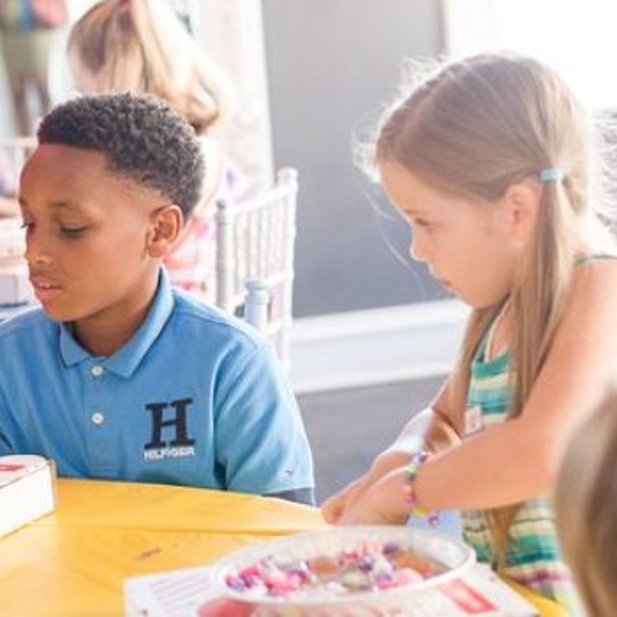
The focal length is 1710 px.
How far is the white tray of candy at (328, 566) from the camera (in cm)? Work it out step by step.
Opposite edges: (212, 578), (473, 555)
Physical size ~ 20.1 cm
Size in the image = sqrt((473 - 212)**2 + (578 - 555)**2) = 262 px
Distance from the camera = focal length * physical size / size in the image = 1710 * 20.1 / 262 = 131.2 cm
